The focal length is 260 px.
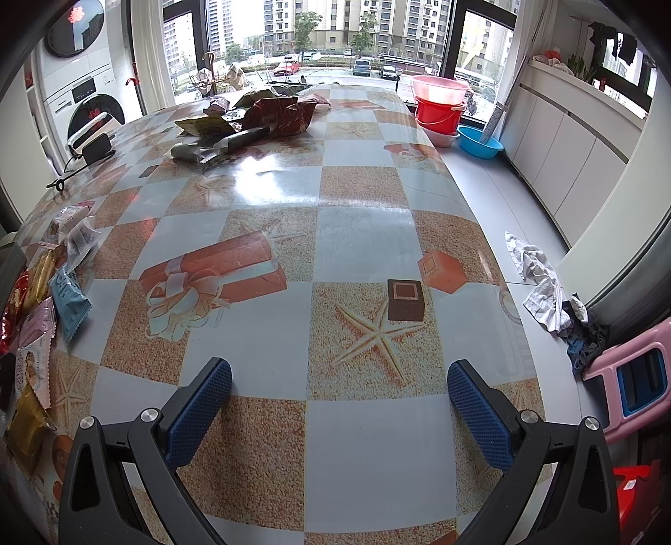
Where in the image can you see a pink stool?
[637,382]

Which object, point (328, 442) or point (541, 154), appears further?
point (541, 154)

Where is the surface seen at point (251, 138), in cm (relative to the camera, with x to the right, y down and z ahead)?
(-9.5, -16.4, 24.1)

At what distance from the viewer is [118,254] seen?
0.151m

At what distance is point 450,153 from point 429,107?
13.05 inches

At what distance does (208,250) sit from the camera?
6.04 inches

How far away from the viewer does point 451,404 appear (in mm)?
103

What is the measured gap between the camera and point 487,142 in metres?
1.380

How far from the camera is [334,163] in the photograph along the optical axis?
0.215 meters

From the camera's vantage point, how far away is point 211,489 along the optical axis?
78mm

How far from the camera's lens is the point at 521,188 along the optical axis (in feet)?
4.091

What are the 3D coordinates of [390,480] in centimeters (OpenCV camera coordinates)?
(2.2, 8.1, 8.4)

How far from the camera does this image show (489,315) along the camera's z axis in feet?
0.428

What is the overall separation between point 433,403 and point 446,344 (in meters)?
0.031

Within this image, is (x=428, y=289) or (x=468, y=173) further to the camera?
(x=468, y=173)

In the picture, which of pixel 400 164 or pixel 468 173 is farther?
pixel 468 173

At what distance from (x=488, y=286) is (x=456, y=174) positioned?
137.7 cm

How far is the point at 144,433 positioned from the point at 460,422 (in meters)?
0.125
